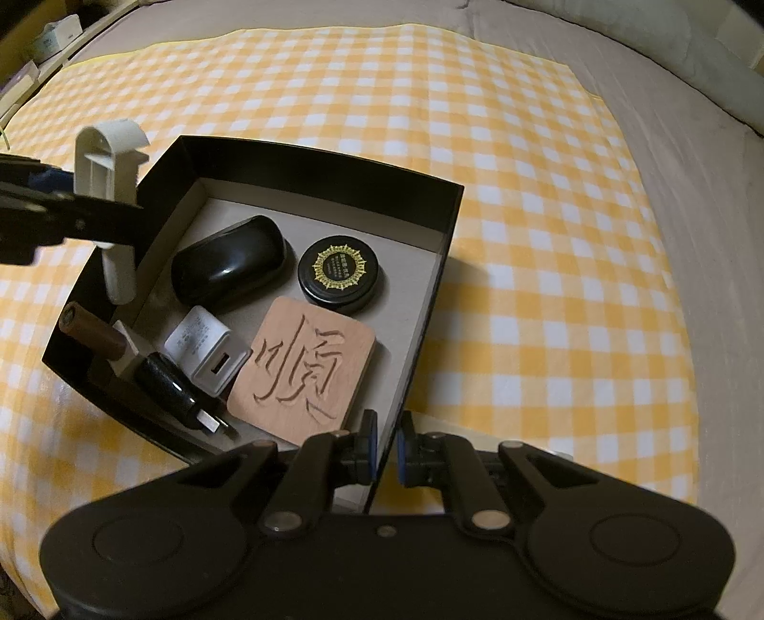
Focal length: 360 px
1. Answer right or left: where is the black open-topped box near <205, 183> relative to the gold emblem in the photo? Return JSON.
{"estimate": "left"}
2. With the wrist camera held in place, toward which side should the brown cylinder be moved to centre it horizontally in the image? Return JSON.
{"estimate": "right"}
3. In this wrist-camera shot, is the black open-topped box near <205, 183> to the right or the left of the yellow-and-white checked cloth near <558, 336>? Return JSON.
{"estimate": "left"}
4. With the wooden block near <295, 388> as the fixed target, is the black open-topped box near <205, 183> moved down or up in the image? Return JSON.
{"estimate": "down"}
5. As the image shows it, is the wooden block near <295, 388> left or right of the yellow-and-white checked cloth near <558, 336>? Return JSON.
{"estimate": "left"}
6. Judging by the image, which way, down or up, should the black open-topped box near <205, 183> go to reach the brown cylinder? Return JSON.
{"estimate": "down"}
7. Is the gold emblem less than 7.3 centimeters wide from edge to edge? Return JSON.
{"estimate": true}
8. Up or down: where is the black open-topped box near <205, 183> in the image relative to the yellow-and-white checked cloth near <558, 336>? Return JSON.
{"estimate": "up"}
